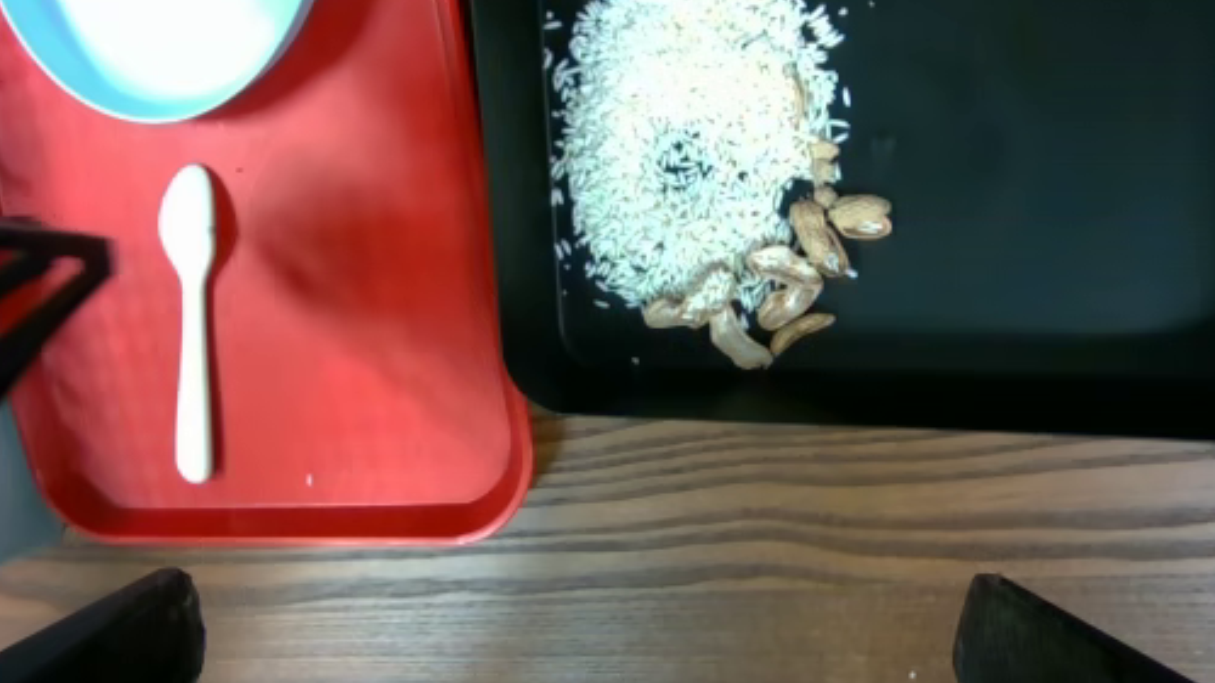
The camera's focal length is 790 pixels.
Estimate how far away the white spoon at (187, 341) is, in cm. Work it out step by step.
Real size ≈ 16.0 cm
Endpoints: (187, 166), (187, 480)
Size in pixels = 480 - 166 = 314 px
Depth = focal length * real size / size in pixels = 790 * 16.0 / 314 = 40.3 cm
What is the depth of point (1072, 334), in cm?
26.8
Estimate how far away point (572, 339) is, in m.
0.324
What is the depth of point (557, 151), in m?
0.309
